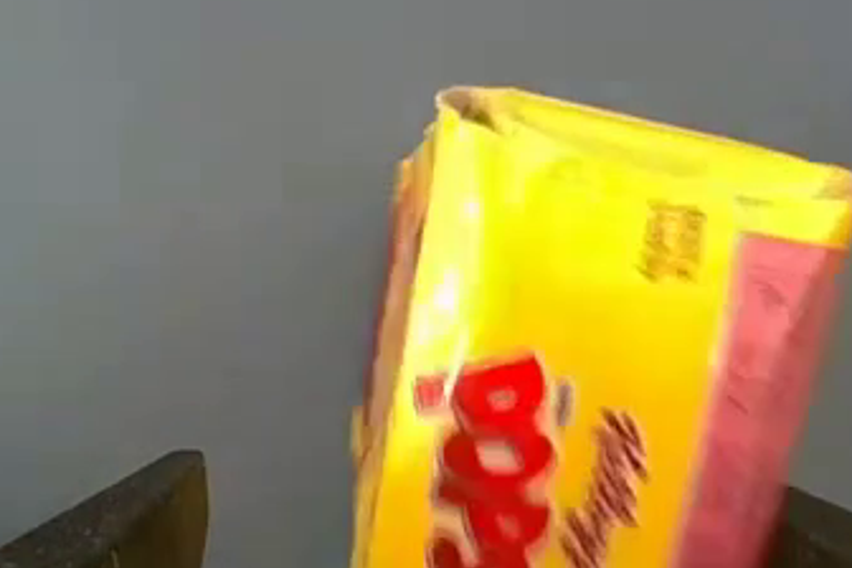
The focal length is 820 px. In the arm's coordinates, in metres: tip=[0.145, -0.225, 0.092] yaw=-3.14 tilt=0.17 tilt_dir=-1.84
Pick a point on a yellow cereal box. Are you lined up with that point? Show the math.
Yellow cereal box: pixel (619, 247)
Where the gripper would land: (445, 485)
Offset right in the picture: about 0.011 m
Offset up in the picture: about 0.034 m
Picture right, in the arm's axes = (cos(yaw), sin(yaw)) = (cos(-3.14), sin(-3.14)) = (-1.000, -0.002)
Picture up, in the arm's axes = (-sin(yaw), cos(yaw)) = (0.002, -1.000)
Move = offset right * picture right + offset up * picture up = 0.011 * (-1.000, -0.002) + 0.034 * (0.002, -1.000) = (-0.011, -0.034) m
Goal = tip + move = (0.145, -0.225) + (-0.011, -0.034) = (0.134, -0.259) m
Length of the move = sqrt((-0.011)^2 + (-0.034)^2) = 0.036 m
Lined up (within 0.02 m)? 0.036 >= 0.02, so no
